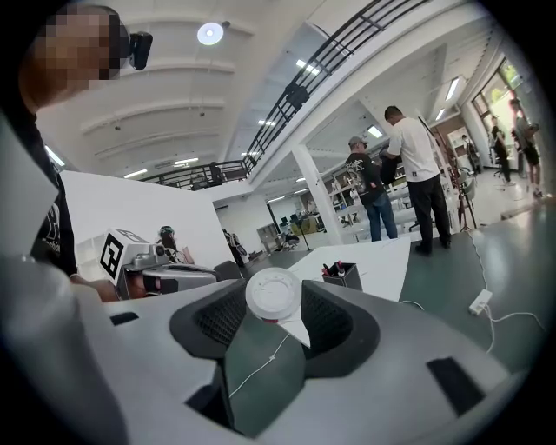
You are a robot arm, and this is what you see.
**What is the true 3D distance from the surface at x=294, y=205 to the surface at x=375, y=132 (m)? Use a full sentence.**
The surface at x=294, y=205 and the surface at x=375, y=132 sit about 4.31 m from each other.

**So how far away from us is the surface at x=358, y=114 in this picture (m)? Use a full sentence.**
The camera sees the surface at x=358, y=114 at a depth of 2.33 m.

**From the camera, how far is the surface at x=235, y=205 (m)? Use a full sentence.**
Seen from the camera, the surface at x=235, y=205 lies at a depth of 5.10 m.

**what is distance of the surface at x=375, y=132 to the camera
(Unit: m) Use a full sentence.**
Along the camera's viewing axis, the surface at x=375, y=132 is 2.63 m out.

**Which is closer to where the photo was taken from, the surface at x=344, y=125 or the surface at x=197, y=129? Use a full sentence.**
Between the surface at x=344, y=125 and the surface at x=197, y=129, the lens is nearest to the surface at x=344, y=125.

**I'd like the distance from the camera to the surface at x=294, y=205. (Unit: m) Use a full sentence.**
In camera coordinates, the surface at x=294, y=205 has a depth of 6.18 m.

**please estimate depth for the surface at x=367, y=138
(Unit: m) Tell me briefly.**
The surface at x=367, y=138 sits 2.86 m from the camera.

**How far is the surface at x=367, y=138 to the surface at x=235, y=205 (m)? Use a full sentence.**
Measured point to point, the surface at x=367, y=138 and the surface at x=235, y=205 are 4.98 m apart.

